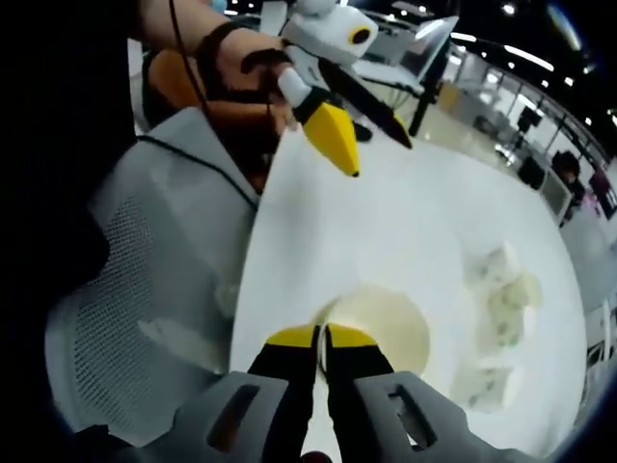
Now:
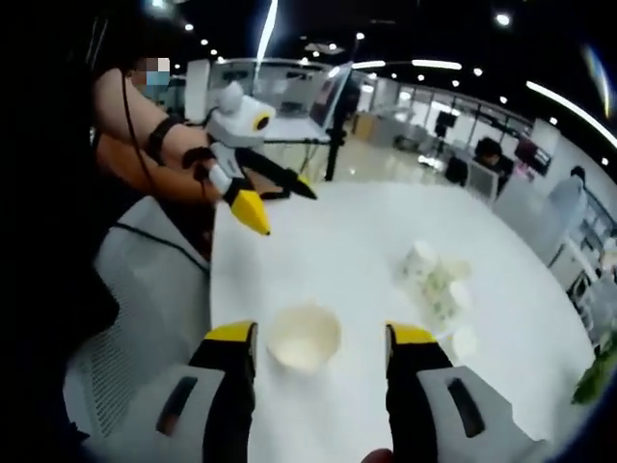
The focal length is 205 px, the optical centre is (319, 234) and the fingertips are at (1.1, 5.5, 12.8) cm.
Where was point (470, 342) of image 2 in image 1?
[520, 381]
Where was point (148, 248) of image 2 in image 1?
[183, 168]
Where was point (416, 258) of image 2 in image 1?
[501, 262]
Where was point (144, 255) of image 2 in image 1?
[175, 174]
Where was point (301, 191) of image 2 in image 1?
[394, 134]
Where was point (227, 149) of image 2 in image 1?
[308, 55]
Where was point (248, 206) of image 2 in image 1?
[331, 127]
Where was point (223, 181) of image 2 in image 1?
[298, 90]
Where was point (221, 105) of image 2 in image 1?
[304, 7]
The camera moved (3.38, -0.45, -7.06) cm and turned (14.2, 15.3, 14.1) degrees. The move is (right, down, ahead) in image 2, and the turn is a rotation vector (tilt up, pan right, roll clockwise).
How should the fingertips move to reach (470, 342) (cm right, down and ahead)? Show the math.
Match in image 1: (520, 381)
Lens distortion: too large to triangulate
Depth by eye ≈ 17.9 cm
Right of the camera ≈ 19.1 cm
Down from the camera ≈ 13.6 cm
From the fingertips = (right, down, depth) - fingertips = (19.1, 13.6, 17.9) - (1.1, 5.5, 12.8) = (18.0, 8.1, 5.1) cm
Would closing now pinch that exact spot? no
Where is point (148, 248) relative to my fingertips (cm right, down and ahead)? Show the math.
Match in image 1: (183, 168)
Lens distortion: too large to triangulate
Depth by eye ≈ 20.4 cm
Right of the camera ≈ -22.9 cm
Down from the camera ≈ 1.9 cm
From the fingertips = (right, down, depth) - fingertips = (-22.9, 1.9, 20.4) - (1.1, 5.5, 12.8) = (-24.0, -3.6, 7.6) cm
Would closing now pinch that exact spot? no
